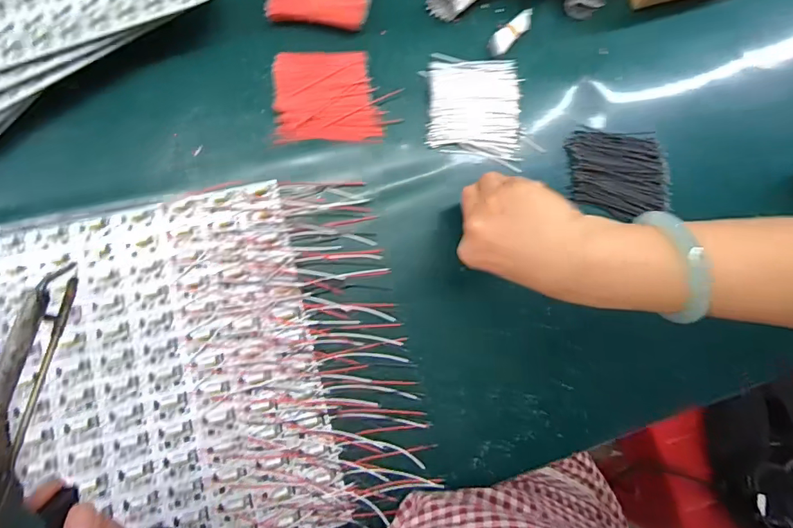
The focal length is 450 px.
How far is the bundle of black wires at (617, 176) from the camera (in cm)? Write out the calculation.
Edges: (569, 177), (669, 177)
Real span ≈ 9.6 cm
Span in the image = 669 - 569 = 100 px
Distance from the camera = focal length · real span / span in the image = 450 · 9.6 / 100 = 43.2 cm
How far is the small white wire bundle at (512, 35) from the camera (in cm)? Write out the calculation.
Edges: (532, 10), (490, 53)
Real span ≈ 6.0 cm
Span in the image = √((532 - 490)² + (53 - 10)²) = 60 px
Distance from the camera = focal length · real span / span in the image = 450 · 6.0 / 60 = 45.0 cm
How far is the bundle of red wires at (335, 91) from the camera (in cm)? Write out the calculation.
Edges: (273, 100), (383, 100)
Real span ≈ 10.3 cm
Span in the image = 383 - 273 = 110 px
Distance from the camera = focal length · real span / span in the image = 450 · 10.3 / 110 = 42.1 cm
